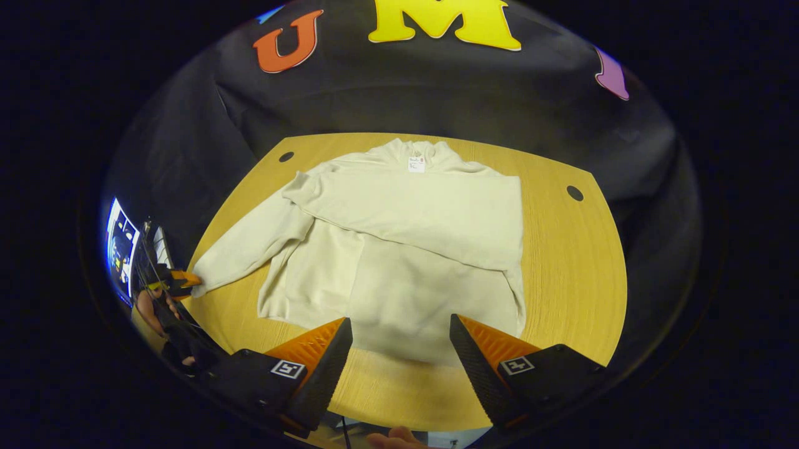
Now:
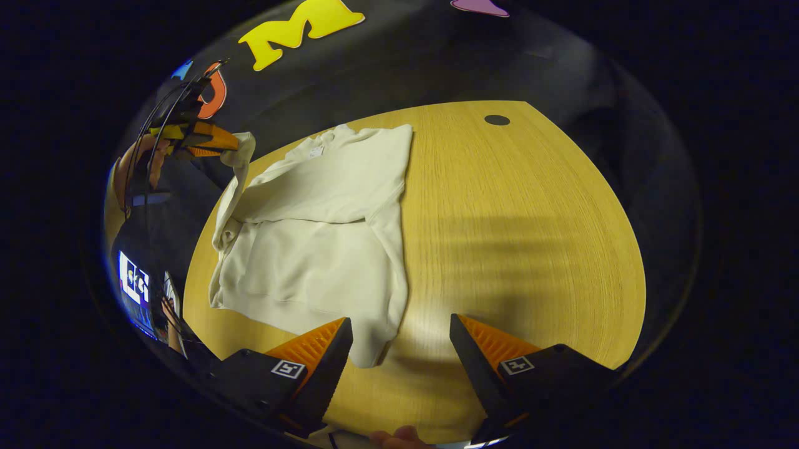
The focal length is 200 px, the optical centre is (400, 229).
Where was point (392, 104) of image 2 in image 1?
[493, 138]
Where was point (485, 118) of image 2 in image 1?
[567, 188]
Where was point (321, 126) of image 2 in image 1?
[415, 130]
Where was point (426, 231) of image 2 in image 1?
[533, 287]
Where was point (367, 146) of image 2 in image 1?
[483, 186]
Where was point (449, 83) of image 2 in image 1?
[547, 140]
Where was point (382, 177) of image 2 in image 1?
[508, 231]
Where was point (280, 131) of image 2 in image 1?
[362, 117]
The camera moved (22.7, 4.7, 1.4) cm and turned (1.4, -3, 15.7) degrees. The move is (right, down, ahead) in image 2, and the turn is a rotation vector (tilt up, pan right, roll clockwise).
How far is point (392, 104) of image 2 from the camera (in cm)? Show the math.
Same point in image 1: (493, 138)
Lens distortion: too large to triangulate
Estimated depth ≈ 46.4 cm
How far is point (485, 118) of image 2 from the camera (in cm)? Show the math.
Same point in image 1: (567, 188)
Lens distortion: too large to triangulate
Estimated depth ≈ 35.2 cm
